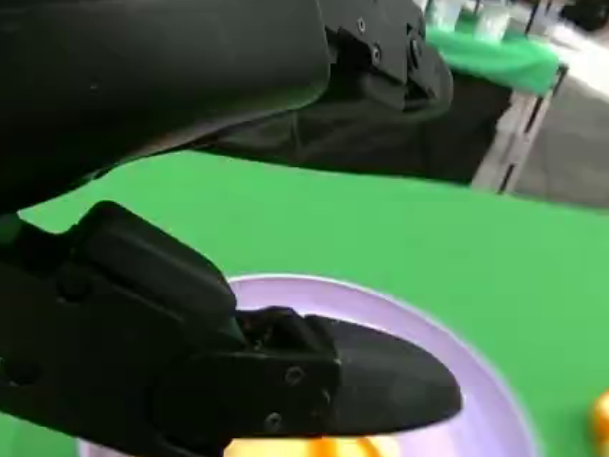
The camera's distance to the spot at pixel x=520, y=0 comes out to 102.0 cm.
As the crow flies, the spot at pixel x=474, y=441 to the spot at pixel x=567, y=227 is 34.5 cm.
The spot at pixel x=514, y=94 appears at a camera distance of 96.8 cm.
